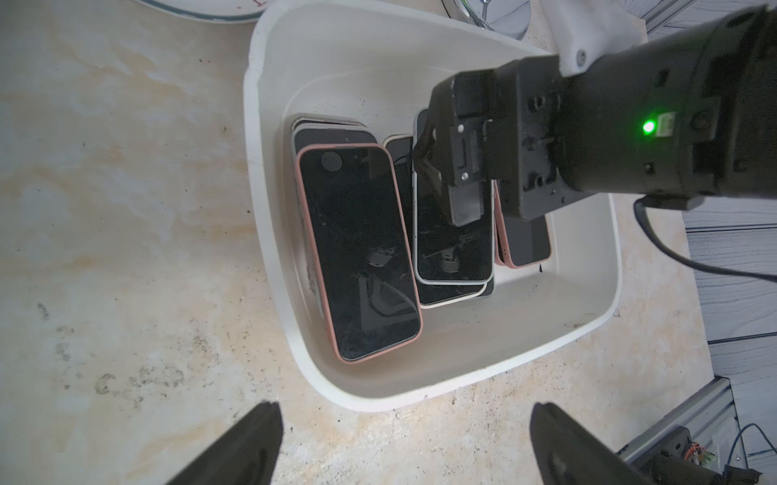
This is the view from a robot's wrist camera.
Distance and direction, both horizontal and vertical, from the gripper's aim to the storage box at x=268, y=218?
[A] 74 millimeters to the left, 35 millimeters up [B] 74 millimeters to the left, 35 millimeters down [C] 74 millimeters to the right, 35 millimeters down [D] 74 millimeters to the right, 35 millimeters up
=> [A]
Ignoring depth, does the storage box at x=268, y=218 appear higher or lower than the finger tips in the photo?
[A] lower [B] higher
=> [B]
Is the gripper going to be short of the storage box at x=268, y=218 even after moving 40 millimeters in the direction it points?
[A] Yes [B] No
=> [A]
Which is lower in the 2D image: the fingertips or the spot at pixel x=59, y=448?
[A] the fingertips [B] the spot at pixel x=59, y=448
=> [B]
